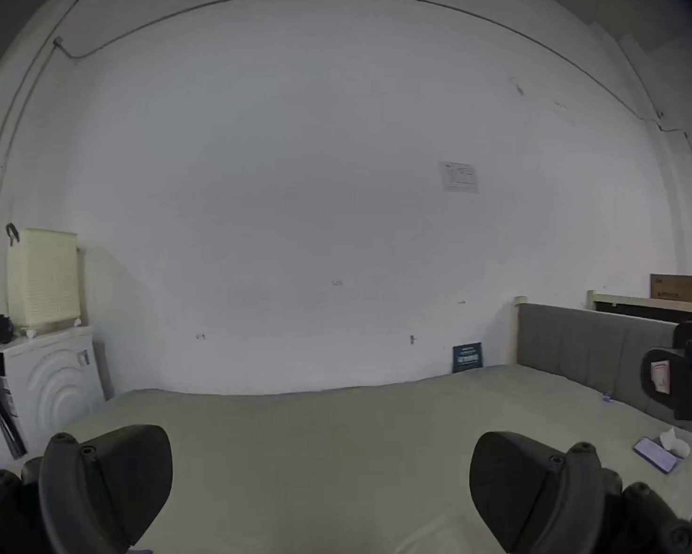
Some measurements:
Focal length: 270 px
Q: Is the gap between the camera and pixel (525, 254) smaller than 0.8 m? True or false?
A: false
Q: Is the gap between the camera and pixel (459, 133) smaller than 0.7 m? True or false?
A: false
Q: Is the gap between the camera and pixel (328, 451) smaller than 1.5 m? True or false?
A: true
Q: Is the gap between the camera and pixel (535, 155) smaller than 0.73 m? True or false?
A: false
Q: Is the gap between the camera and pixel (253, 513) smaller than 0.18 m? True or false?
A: false
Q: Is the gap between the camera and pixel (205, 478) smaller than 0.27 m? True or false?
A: false
